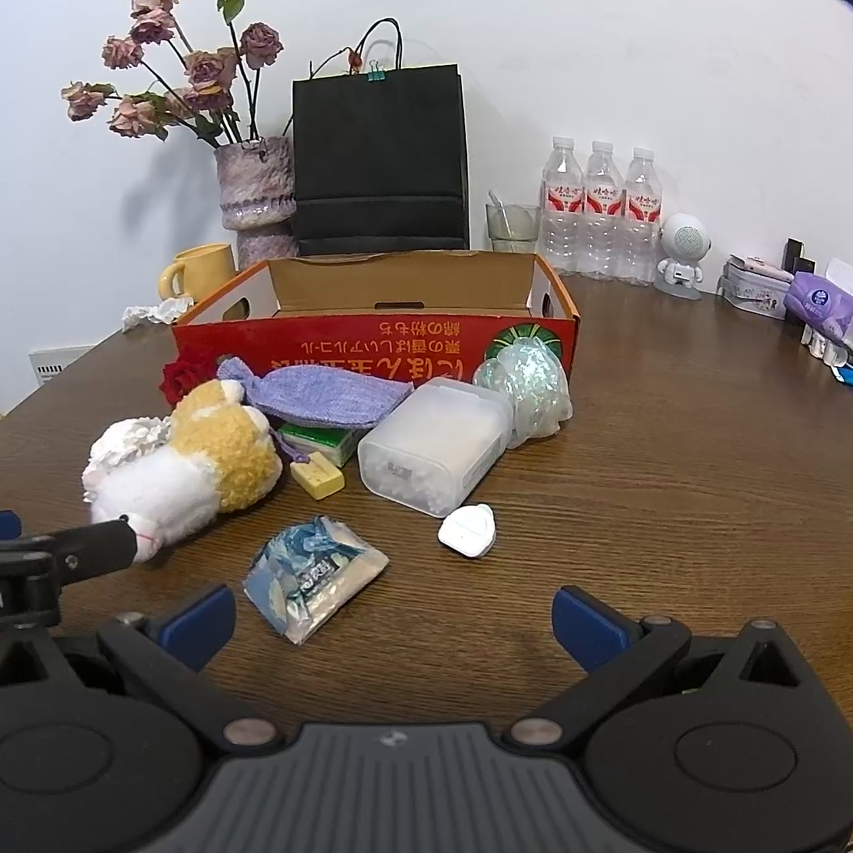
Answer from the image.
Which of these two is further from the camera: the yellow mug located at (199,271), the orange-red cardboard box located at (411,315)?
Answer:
the yellow mug
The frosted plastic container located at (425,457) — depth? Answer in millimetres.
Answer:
roughly 261 millimetres
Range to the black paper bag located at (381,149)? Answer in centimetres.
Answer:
roughly 58.9 centimetres
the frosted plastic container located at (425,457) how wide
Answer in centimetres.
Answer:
roughly 6.6 centimetres
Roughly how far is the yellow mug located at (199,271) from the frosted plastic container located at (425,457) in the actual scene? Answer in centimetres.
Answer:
roughly 58.2 centimetres
